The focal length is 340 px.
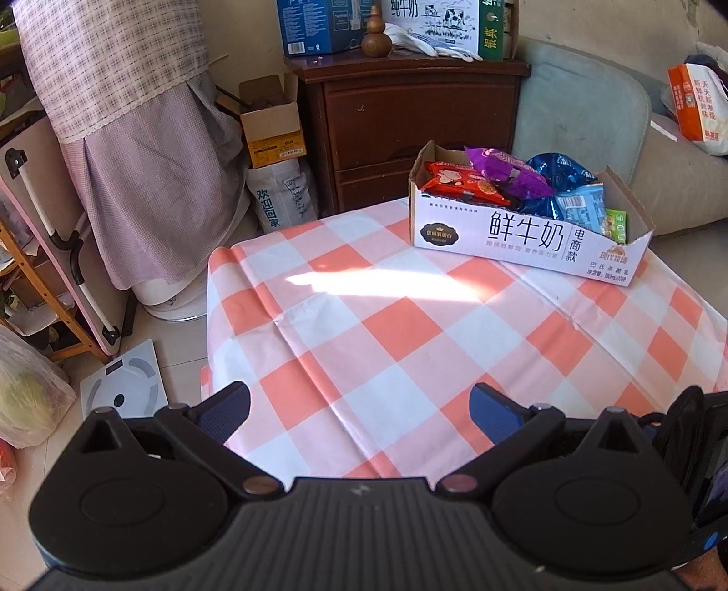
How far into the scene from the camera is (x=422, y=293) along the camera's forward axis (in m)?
0.34

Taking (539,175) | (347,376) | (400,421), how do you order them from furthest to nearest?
(539,175)
(347,376)
(400,421)

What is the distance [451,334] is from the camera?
0.30 metres

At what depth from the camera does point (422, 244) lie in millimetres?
377

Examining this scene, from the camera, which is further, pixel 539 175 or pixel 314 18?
pixel 314 18

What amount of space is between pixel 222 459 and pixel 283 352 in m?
0.24

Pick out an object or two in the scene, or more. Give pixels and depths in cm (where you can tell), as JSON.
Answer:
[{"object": "open cardboard box", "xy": [273, 123], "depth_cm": 62.2}, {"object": "dark wooden cabinet", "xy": [410, 127], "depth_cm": 60.0}, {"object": "orange bag", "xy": [696, 105]}, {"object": "cut-down white milk carton box", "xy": [523, 239], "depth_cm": 32.6}, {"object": "sofa", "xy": [592, 105], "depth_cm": 42.7}, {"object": "floor scale", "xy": [123, 387], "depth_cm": 62.2}]

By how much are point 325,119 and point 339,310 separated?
0.41 meters

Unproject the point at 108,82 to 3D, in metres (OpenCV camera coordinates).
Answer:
(-0.416, -0.370, 0.351)

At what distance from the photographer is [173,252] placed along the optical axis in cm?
60.0

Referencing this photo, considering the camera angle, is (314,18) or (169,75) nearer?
(169,75)

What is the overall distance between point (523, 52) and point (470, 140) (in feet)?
0.84

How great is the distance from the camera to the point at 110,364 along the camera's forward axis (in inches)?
26.19

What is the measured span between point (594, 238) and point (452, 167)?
17.8 centimetres

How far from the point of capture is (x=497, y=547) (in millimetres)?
41

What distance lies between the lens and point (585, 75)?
15.91 inches

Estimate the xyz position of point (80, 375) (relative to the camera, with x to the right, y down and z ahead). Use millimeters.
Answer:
(-723, 179, 644)

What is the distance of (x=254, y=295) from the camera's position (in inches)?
13.90
